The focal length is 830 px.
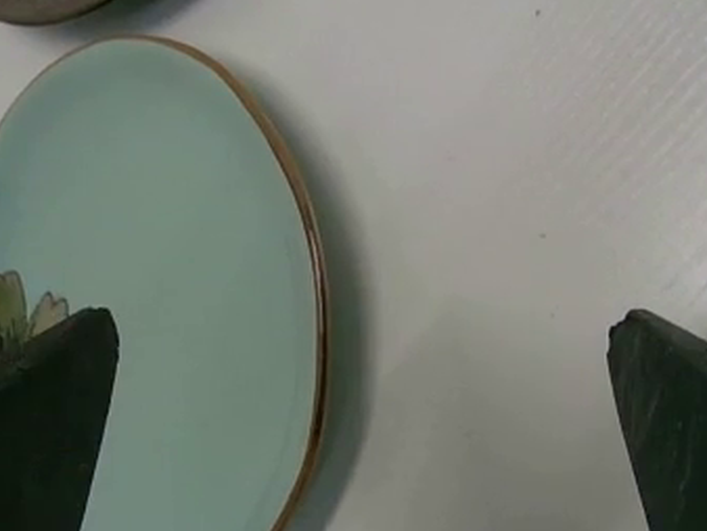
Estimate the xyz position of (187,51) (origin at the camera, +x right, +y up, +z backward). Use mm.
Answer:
(-53, 68, -259)

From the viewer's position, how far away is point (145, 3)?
299mm

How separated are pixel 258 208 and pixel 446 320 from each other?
7.4 cm

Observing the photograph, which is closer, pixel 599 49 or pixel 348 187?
pixel 599 49

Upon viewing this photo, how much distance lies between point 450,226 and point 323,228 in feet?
0.14

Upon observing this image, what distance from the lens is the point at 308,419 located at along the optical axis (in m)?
0.23

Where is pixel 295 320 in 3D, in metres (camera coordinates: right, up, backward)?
(-0.017, -0.016, -0.246)

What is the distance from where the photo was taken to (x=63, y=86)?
307mm

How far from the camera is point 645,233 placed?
189mm

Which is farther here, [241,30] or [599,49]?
[241,30]

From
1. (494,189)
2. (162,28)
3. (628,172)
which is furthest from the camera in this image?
(162,28)

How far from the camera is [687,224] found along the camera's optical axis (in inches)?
7.23

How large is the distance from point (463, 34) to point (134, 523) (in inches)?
7.75

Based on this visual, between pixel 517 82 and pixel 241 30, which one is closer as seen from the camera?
pixel 517 82

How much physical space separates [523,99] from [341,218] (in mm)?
65

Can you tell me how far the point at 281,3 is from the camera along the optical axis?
0.26 meters

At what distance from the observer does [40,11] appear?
31.2 cm

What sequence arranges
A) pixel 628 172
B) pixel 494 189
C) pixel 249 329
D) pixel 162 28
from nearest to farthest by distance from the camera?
pixel 628 172 < pixel 494 189 < pixel 249 329 < pixel 162 28

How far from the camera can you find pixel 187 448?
277 millimetres

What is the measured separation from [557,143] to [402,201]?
47 millimetres

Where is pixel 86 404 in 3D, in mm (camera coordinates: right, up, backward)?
(-43, -22, -136)

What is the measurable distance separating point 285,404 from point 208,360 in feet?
0.12

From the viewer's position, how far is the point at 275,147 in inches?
9.29
